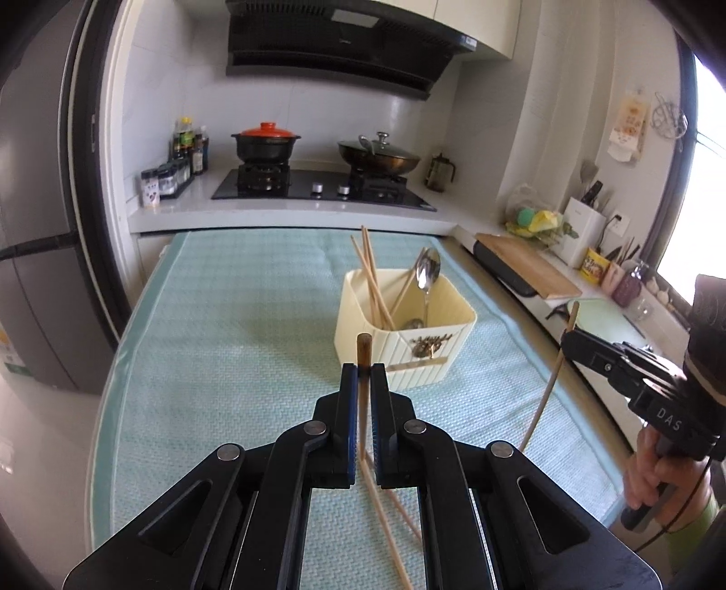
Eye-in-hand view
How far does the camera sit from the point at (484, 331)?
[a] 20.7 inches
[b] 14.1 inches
[a]
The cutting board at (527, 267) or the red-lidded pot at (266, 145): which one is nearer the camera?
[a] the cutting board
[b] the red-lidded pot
[a]
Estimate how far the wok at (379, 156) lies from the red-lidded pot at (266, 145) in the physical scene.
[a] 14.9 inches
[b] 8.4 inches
[a]
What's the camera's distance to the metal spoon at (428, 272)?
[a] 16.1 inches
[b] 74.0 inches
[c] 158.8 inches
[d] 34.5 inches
[a]
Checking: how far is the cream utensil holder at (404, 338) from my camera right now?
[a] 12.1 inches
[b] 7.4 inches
[a]
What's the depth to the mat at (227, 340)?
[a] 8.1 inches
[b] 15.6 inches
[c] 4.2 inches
[b]
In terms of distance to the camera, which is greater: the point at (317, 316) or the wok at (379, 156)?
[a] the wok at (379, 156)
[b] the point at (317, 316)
[a]
